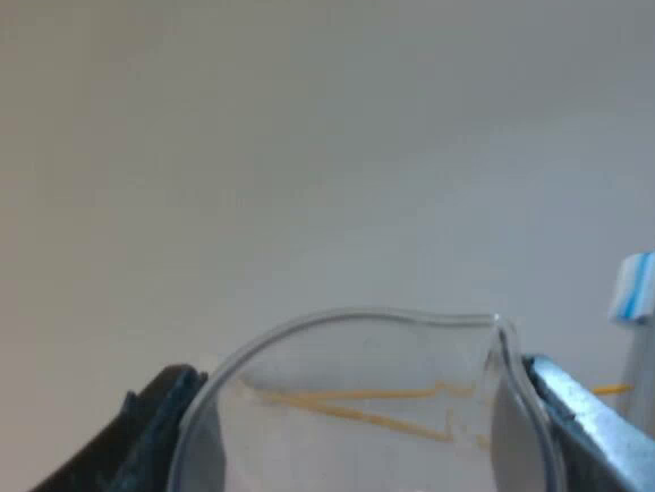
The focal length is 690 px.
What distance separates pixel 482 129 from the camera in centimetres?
88.9

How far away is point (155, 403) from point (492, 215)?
0.84 metres

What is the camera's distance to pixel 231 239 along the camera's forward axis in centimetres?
85.7

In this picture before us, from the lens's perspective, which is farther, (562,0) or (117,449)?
(562,0)

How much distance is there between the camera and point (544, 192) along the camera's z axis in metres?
0.90

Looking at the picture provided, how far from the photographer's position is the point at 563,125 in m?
0.89

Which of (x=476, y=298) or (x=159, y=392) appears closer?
(x=159, y=392)

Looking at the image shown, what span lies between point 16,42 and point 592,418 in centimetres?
81.5

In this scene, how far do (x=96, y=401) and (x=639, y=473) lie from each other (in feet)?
2.74

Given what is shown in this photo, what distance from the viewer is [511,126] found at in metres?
0.89

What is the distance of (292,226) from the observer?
87.1 cm

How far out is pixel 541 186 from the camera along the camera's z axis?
0.90 meters

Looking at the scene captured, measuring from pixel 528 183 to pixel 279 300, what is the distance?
360mm

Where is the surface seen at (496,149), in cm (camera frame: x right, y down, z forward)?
(22.0, -12.6, 89.4)

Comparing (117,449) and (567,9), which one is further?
(567,9)

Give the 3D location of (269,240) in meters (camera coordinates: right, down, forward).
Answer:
(-0.074, -0.006, 0.866)

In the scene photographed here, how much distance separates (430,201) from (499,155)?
107mm

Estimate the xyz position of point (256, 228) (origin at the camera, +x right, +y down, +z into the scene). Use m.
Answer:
(-0.089, -0.022, 0.862)

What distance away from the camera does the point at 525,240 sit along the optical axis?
0.91 meters

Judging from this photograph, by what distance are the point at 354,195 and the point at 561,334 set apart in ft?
1.07

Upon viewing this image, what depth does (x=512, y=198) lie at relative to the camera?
2.960ft
